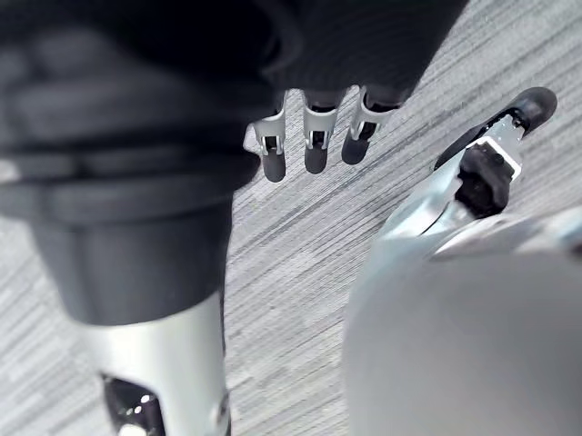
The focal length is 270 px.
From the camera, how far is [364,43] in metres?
0.061

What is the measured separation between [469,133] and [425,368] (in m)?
0.495

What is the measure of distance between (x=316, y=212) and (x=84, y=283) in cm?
57.3

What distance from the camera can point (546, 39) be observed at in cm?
47.5

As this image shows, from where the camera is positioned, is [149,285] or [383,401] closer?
[149,285]

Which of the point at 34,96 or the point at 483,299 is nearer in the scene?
the point at 34,96

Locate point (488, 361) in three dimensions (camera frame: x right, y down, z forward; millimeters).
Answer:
(90, 58, 120)

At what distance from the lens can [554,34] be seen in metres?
0.471

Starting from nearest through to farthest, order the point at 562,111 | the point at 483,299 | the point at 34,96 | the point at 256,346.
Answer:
1. the point at 34,96
2. the point at 483,299
3. the point at 562,111
4. the point at 256,346

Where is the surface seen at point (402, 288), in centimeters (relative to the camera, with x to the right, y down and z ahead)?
(8.4, 4.2, 19.4)

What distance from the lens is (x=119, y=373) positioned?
0.224ft

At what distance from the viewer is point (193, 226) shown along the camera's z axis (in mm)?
62

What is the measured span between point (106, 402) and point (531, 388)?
14.5 centimetres

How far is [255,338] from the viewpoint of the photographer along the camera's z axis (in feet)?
2.364

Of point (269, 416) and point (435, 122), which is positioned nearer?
point (435, 122)

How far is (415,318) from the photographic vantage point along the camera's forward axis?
166mm

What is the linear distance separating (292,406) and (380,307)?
27.53 inches

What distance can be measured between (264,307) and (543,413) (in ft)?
2.069

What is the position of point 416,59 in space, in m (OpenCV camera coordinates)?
(0.033, -0.043, 0.069)

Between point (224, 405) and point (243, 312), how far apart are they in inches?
25.12

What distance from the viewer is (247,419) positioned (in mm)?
784

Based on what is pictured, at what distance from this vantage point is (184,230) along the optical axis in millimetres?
61

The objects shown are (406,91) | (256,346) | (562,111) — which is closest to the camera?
(406,91)
